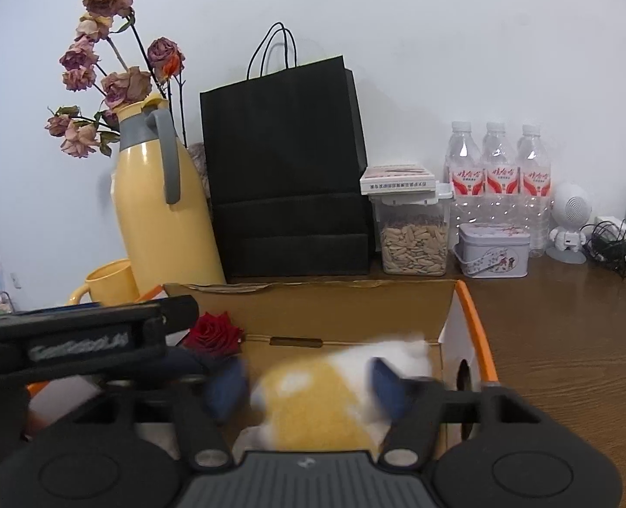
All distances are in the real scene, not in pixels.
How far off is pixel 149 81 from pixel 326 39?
0.310 metres

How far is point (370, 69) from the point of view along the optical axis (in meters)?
0.489

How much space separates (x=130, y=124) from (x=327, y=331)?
0.382m

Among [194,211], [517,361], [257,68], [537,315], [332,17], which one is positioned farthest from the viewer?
[257,68]

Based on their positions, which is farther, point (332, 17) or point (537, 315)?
point (332, 17)

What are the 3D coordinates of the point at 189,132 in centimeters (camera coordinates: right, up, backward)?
(-25.5, 25.9, -60.8)

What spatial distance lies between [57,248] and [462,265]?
1.191 meters

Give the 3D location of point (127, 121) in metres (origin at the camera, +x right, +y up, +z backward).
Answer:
(-0.258, 0.195, -0.374)

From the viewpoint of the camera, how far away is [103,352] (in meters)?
0.078

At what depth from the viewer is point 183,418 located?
0.213ft

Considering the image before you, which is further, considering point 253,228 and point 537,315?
point 253,228

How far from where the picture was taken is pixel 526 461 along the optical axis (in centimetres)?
4.3

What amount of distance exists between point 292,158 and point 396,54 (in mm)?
268

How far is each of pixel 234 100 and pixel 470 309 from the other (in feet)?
1.482

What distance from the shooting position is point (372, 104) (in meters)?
0.510

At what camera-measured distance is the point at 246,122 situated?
0.474 meters

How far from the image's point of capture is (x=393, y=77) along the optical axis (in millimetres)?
484

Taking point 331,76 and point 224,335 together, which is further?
point 331,76

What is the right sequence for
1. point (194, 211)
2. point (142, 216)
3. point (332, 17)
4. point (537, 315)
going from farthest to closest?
point (332, 17) > point (194, 211) > point (142, 216) > point (537, 315)

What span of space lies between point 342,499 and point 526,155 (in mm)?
567

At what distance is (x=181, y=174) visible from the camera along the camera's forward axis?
39.8cm

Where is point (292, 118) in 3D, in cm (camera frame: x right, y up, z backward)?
(-3.0, 20.1, -44.9)

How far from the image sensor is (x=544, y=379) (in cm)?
21.6
